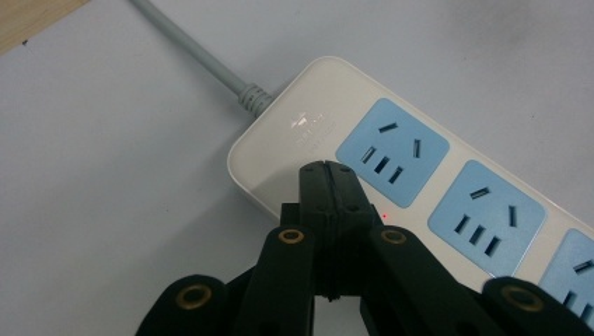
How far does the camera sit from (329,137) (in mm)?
120

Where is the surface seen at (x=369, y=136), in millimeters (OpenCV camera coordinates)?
(28, -13, 120)

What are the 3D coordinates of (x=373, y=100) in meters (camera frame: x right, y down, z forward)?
(0.031, -0.028, 0.125)

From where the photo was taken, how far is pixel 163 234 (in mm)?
138

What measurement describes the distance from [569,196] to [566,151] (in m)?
0.023

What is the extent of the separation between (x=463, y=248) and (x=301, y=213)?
0.069 metres

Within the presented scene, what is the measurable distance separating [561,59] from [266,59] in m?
0.161

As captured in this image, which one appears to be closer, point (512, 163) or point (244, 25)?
point (512, 163)

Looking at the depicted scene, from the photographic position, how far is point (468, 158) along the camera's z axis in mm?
119

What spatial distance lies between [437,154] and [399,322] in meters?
0.079

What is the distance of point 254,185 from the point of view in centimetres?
11.5

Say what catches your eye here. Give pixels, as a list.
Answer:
- grey cord (202, 56)

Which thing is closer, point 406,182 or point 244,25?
point 406,182

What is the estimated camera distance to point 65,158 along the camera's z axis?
148 mm

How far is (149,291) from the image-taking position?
0.431 ft

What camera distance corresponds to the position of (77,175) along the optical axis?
0.478 ft

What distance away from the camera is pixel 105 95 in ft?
0.515

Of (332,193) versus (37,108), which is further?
(37,108)
